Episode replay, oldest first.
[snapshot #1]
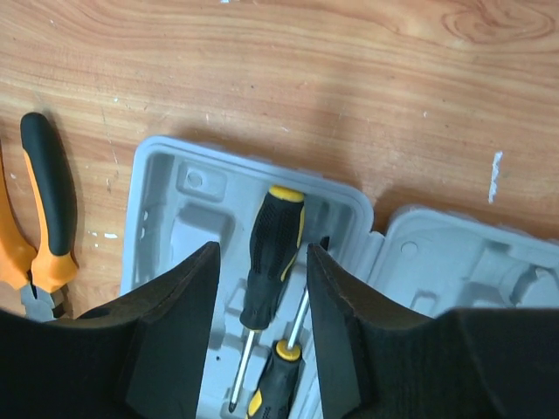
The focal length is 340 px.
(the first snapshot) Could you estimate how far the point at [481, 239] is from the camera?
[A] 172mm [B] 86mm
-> [A] 172mm
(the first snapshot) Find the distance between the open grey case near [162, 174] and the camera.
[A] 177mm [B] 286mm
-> [A] 177mm
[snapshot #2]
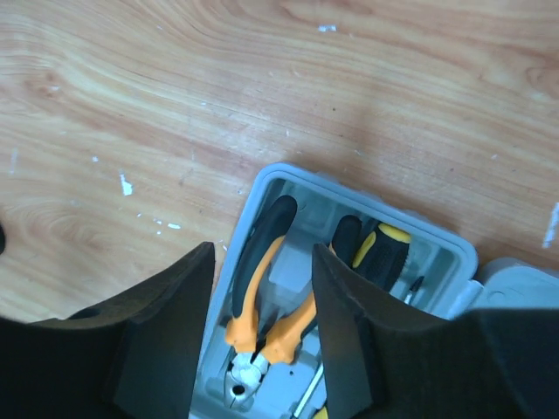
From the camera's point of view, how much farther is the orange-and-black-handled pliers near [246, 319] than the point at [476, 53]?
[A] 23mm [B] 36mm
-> [B] 36mm
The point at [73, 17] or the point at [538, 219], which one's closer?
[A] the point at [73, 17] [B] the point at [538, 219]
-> [B] the point at [538, 219]
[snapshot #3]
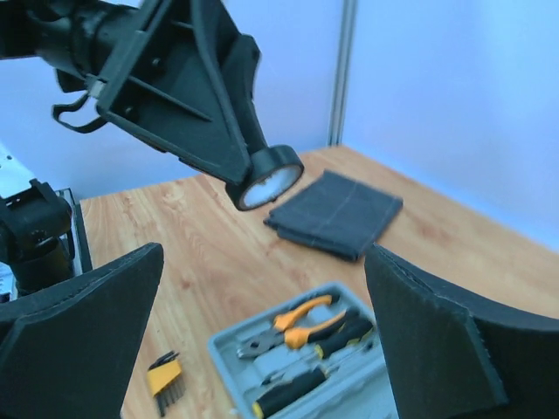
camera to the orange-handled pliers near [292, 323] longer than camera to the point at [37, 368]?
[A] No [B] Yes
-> [B] Yes
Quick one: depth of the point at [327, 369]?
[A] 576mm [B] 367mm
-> [B] 367mm
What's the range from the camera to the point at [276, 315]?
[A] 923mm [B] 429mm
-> [B] 429mm
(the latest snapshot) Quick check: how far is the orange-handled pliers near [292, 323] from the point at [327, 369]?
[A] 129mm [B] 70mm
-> [B] 70mm
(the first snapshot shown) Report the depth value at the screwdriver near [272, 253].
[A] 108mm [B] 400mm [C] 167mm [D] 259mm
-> [C] 167mm
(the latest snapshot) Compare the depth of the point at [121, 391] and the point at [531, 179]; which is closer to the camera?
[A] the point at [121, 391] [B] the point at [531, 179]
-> [A] the point at [121, 391]
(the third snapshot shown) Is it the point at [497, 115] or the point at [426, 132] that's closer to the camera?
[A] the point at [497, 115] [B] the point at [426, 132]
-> [A] the point at [497, 115]
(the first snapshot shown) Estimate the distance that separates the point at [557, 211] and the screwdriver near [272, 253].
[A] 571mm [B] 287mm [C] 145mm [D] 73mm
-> [C] 145mm
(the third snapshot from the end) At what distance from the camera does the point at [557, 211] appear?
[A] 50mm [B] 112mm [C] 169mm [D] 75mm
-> [C] 169mm
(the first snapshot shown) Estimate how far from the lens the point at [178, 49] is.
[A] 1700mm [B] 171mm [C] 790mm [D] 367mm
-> [B] 171mm
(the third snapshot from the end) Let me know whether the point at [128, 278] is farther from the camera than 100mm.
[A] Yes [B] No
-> [A] Yes
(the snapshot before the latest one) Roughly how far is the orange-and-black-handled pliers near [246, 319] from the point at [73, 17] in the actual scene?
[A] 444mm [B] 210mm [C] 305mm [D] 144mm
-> [B] 210mm
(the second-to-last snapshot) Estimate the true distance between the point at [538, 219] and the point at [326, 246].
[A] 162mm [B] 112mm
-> [B] 112mm
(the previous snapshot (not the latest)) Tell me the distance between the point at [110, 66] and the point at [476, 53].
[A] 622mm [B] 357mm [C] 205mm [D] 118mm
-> [C] 205mm
